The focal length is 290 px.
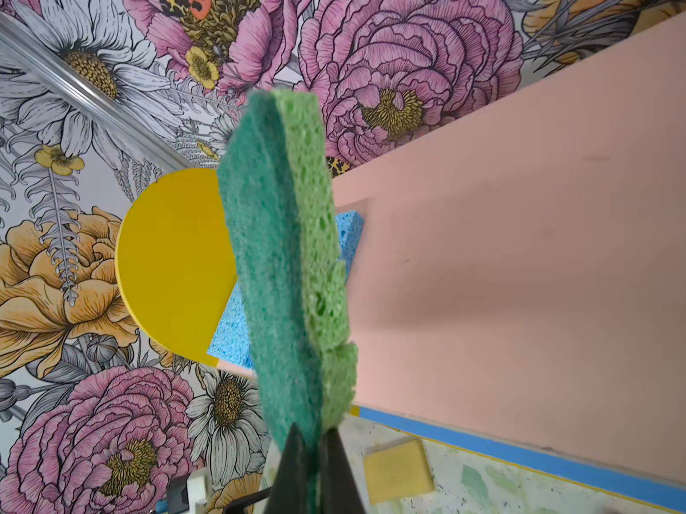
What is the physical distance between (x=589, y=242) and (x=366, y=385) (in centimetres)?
12.7

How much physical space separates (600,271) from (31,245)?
0.74m

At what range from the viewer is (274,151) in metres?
0.07

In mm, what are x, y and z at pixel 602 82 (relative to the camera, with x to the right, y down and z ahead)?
(137, -87, 175)

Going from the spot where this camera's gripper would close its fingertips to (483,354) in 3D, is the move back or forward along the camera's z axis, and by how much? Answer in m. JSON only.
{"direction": "forward", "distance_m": 0.052}

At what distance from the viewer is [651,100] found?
15.5cm

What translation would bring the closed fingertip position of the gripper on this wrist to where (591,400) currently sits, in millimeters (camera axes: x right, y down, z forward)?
(102, -5, 23)

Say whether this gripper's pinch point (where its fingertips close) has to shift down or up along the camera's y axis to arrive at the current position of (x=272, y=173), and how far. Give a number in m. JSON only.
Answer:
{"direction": "up", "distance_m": 0.075}

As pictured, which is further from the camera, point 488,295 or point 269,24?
point 269,24

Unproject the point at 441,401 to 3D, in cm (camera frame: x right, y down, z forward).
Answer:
(4.7, 6.6, 14.3)

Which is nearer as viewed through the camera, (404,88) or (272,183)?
(272,183)

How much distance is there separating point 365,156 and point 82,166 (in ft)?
1.88

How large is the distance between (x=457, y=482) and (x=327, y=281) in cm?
52.8

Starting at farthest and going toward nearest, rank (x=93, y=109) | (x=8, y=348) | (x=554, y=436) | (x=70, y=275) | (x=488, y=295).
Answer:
(x=93, y=109), (x=70, y=275), (x=8, y=348), (x=488, y=295), (x=554, y=436)

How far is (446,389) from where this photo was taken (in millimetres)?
145

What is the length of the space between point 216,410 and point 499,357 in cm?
72.6

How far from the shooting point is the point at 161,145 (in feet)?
2.12

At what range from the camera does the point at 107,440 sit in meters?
0.50

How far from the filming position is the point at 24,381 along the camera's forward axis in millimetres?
424

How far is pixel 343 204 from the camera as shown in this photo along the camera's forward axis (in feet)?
0.91

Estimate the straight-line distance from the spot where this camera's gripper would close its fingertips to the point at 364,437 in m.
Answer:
0.57

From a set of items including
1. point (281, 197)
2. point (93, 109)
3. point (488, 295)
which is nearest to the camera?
point (281, 197)

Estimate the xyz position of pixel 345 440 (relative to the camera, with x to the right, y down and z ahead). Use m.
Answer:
(0.004, 0.364, 0.595)

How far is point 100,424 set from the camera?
0.49 m

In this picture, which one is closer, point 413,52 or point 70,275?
point 413,52

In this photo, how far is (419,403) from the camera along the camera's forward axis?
0.15 meters

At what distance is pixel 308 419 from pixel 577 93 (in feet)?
0.71
